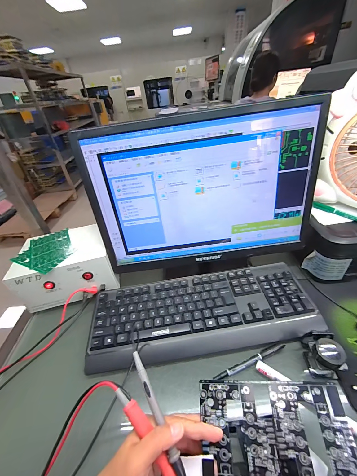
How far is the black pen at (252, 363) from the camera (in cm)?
34.2
